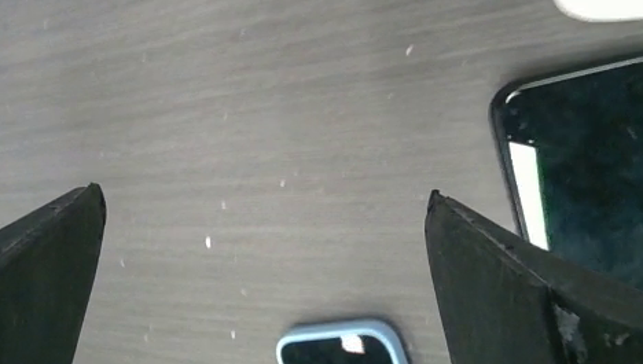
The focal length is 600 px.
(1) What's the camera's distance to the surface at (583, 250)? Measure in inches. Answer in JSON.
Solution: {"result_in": 10.6}
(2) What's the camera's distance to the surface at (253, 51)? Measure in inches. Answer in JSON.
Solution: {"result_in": 12.6}
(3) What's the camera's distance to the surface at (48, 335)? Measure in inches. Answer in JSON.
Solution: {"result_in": 4.5}
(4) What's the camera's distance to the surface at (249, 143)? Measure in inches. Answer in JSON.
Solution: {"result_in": 13.3}
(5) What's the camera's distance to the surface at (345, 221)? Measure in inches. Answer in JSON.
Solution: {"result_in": 12.9}
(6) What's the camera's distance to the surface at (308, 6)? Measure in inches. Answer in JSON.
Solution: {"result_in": 11.8}
